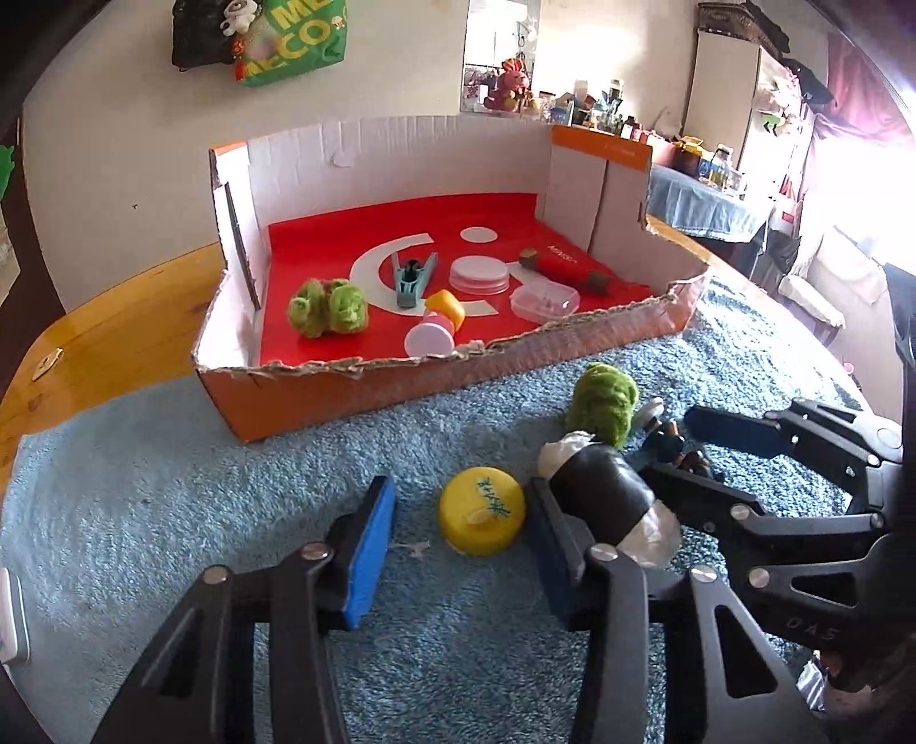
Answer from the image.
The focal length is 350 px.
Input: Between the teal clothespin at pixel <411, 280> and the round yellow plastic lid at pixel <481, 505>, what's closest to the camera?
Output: round yellow plastic lid
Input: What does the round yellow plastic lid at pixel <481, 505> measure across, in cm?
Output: 2.8
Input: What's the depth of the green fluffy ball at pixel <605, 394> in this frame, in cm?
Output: 13.0
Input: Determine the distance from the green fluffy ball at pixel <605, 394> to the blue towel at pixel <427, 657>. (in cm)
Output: 11.4
